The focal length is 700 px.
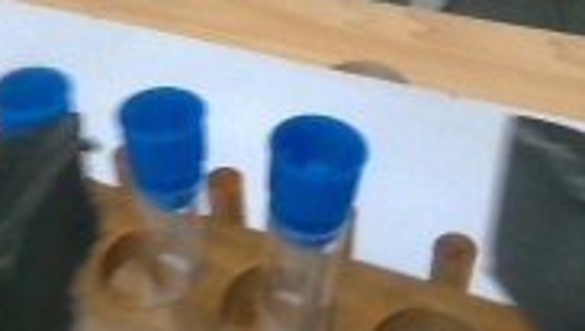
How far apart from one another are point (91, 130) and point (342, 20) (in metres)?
0.17

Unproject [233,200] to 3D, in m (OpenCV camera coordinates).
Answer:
(-0.016, 0.009, 0.184)

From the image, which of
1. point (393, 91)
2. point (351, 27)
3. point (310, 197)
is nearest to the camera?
point (310, 197)

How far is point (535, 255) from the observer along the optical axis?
89 mm

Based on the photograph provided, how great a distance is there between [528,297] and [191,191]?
0.210 feet

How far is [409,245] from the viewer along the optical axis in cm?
26.2

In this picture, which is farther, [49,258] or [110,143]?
[110,143]

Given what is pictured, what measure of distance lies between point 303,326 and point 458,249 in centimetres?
5.1

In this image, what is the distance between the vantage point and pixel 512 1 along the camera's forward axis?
1549 millimetres

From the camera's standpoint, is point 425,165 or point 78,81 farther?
point 78,81

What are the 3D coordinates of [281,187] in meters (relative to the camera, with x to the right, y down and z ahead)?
(-0.002, 0.004, 0.115)

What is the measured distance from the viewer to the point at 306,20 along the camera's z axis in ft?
1.35

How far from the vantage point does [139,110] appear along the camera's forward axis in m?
0.12

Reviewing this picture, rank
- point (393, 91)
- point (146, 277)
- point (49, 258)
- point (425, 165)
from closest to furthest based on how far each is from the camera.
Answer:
point (49, 258) → point (146, 277) → point (425, 165) → point (393, 91)

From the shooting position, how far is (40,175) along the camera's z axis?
7.8 centimetres

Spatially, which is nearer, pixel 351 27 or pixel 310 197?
pixel 310 197

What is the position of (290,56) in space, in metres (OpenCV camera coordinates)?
(-0.002, -0.061, 0.387)

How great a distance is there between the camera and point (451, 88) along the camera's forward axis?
360 millimetres

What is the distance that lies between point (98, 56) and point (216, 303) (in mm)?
248

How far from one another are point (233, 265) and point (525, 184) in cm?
7.4

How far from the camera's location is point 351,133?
0.12 metres

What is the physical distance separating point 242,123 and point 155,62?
0.226ft

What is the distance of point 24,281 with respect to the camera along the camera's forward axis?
7.1cm
